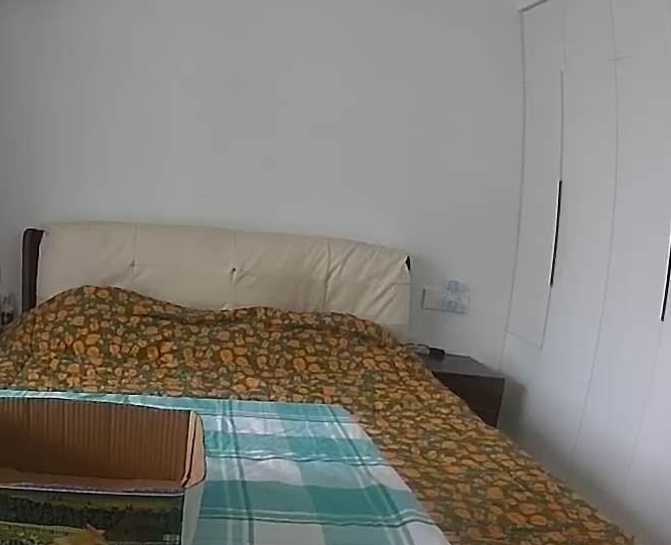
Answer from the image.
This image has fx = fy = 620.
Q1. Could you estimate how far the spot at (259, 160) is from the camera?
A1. 282.6 centimeters

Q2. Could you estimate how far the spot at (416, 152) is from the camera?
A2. 301.7 centimeters

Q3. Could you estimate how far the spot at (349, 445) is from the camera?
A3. 88.9 centimeters

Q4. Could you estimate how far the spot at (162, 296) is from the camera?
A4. 256.1 centimeters

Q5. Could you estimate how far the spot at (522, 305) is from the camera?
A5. 309.7 centimeters

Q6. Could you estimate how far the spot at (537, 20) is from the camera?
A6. 297.4 centimeters

